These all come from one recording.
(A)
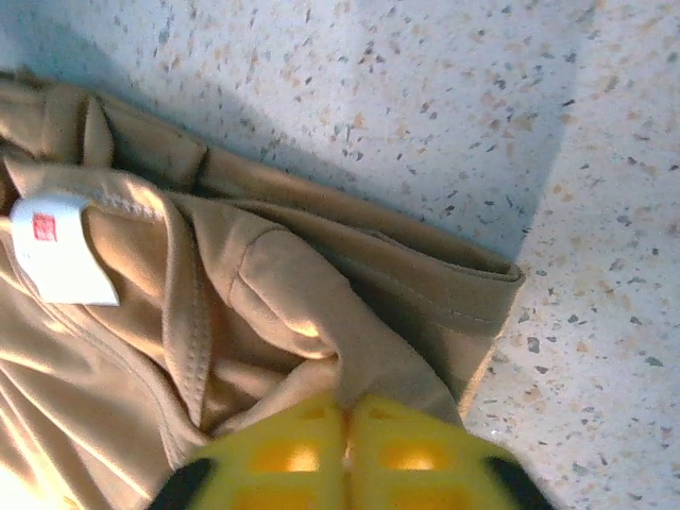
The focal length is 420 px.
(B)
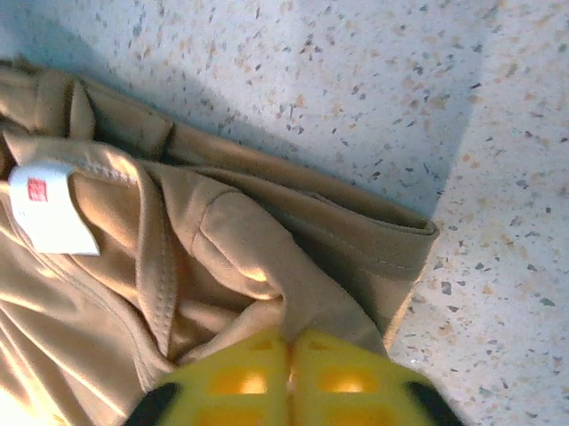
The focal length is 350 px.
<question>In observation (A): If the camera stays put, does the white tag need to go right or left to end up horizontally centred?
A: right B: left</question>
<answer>A: right</answer>
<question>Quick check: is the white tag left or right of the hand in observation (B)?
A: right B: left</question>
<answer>B: left</answer>
